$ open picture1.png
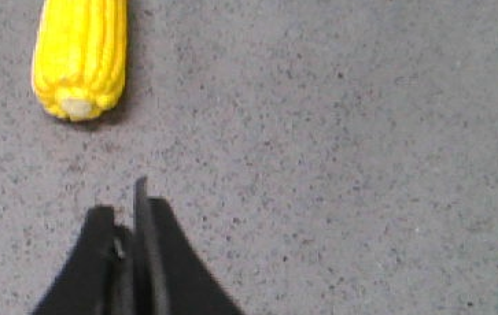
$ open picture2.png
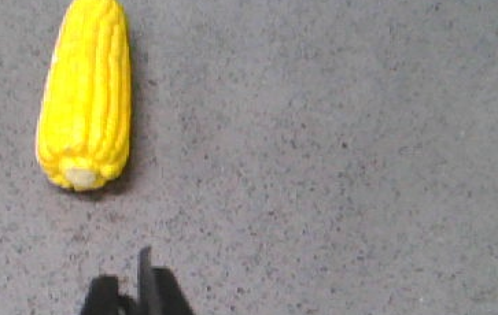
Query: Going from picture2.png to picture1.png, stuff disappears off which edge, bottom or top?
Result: Top.
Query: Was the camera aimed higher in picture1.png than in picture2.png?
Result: No.
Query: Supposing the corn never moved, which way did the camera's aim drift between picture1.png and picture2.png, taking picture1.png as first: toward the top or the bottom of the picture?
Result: The top.
